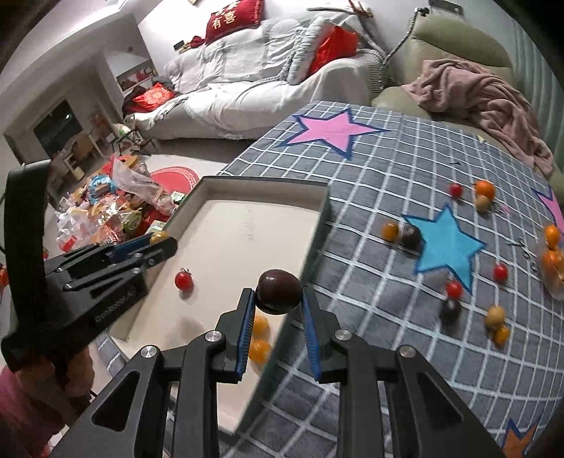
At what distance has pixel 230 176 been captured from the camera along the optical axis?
1.038 ft

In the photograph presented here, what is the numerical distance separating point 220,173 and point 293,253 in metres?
0.230

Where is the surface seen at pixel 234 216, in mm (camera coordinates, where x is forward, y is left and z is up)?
(306, 61, 35)

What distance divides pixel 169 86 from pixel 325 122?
8.447ft

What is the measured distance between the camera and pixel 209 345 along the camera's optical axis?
0.224 feet

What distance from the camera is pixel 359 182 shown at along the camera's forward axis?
0.298 meters

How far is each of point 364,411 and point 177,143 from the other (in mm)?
2511

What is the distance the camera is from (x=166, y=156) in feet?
6.365

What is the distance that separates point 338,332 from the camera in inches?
2.98

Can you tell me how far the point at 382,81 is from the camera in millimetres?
748

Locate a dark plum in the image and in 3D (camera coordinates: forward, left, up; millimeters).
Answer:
(278, 291), at (113, -1, -27)

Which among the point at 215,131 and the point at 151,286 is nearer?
the point at 151,286

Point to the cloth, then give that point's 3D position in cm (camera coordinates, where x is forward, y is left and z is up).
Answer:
(370, 282), at (20.9, -9.8, -4.3)

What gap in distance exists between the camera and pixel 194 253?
28.3 centimetres

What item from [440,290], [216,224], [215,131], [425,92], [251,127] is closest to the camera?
[440,290]

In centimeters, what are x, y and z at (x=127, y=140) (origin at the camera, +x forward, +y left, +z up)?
(181.0, 168.1, 113.0)

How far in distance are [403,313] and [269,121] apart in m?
1.136

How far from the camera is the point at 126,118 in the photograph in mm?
1831

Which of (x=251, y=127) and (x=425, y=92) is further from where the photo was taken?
(x=251, y=127)
